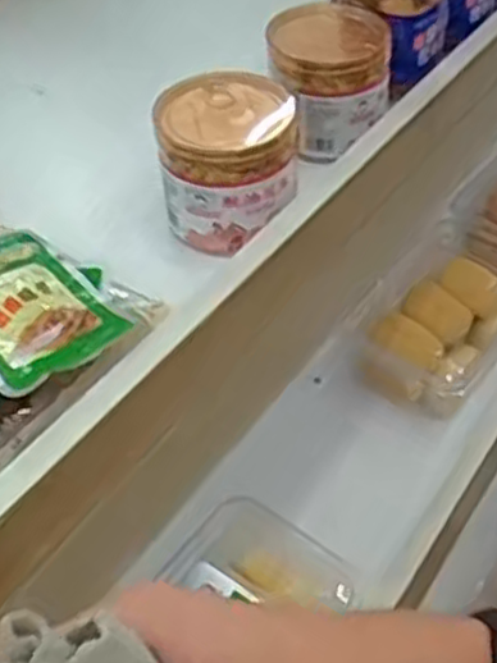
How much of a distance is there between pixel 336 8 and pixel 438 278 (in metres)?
0.315

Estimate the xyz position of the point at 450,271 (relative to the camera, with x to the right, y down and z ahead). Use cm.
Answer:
(21.1, -6.3, 91.0)

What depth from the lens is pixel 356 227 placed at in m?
0.806

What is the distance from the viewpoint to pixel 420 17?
27.45 inches

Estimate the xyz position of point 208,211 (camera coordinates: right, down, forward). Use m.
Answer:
(-0.028, -0.084, 0.612)

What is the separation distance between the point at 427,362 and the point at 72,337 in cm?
41.0

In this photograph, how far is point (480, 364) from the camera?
0.874 meters

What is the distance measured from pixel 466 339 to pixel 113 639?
64.6cm

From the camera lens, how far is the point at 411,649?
35.9 centimetres

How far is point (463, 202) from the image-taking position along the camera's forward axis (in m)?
0.975

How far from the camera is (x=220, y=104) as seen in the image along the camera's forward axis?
614 millimetres

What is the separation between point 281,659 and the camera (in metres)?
0.343

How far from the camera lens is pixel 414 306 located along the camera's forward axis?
882 millimetres

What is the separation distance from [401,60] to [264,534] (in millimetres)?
403

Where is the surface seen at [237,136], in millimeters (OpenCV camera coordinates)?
(-8, -133, 590)

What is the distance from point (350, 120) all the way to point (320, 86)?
1.58 inches

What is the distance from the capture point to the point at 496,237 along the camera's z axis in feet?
3.067

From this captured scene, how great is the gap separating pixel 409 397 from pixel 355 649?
539 millimetres
